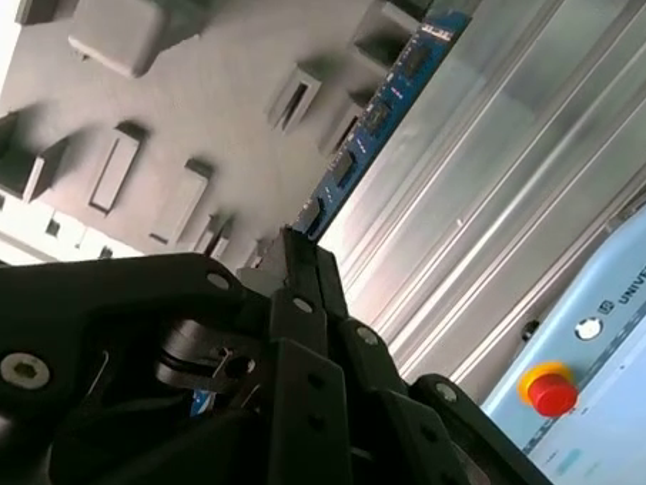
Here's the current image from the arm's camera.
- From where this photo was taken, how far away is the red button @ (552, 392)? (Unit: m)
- The depth is 0.374 m.
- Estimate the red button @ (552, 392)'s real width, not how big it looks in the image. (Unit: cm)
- Approximately 2.9 cm.
